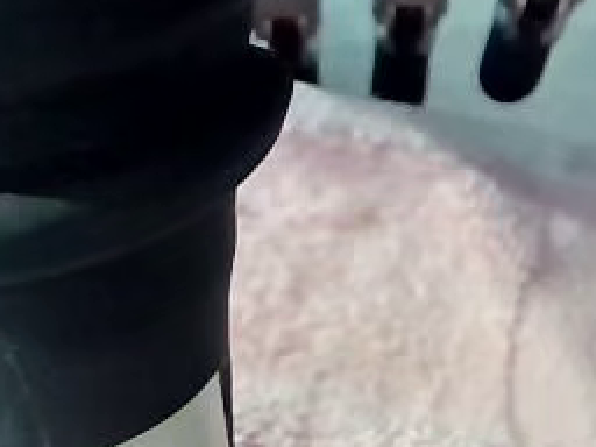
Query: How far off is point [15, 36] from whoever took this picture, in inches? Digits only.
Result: 2.0
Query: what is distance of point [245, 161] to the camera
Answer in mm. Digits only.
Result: 62
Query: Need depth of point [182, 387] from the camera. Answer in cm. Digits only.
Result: 6.9
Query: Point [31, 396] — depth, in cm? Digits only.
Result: 6.3
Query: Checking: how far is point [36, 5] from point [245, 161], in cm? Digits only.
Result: 2.1
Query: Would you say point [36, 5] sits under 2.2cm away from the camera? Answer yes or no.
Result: no
